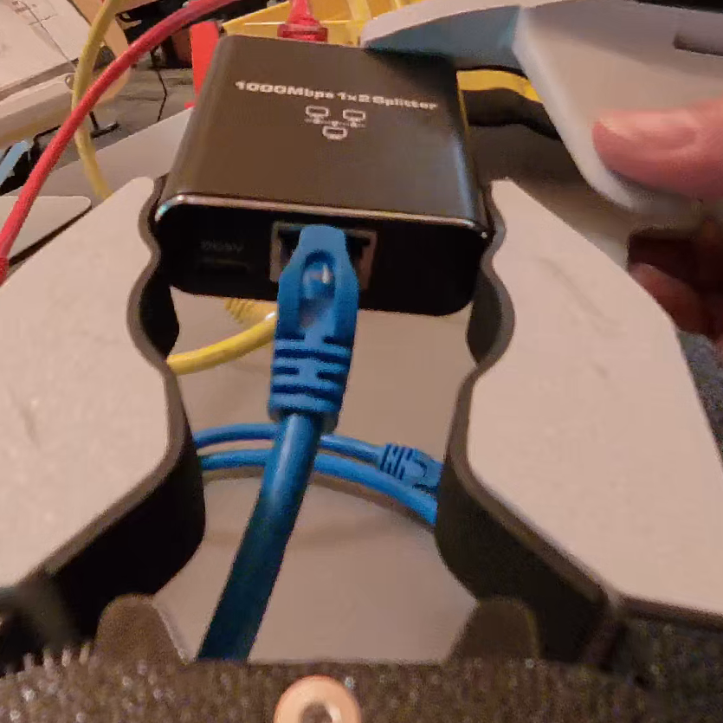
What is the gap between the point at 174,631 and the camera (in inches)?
8.48

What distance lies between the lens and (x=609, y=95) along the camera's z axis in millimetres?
131

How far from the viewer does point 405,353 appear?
0.297 metres

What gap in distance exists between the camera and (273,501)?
0.317 feet

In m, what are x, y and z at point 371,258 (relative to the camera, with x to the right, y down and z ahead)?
(0.001, -0.018, 0.113)

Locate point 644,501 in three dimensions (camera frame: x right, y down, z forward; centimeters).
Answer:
(2.7, 1.3, 7.4)

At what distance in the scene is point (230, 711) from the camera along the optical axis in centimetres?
5.4

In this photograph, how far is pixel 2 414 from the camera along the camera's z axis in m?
0.077

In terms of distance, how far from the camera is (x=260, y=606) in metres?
0.096

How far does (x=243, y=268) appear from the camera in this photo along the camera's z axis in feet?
0.374

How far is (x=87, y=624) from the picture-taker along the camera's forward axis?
70 millimetres

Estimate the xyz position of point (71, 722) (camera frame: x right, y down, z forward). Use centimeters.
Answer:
(-2.1, 2.5, 5.3)
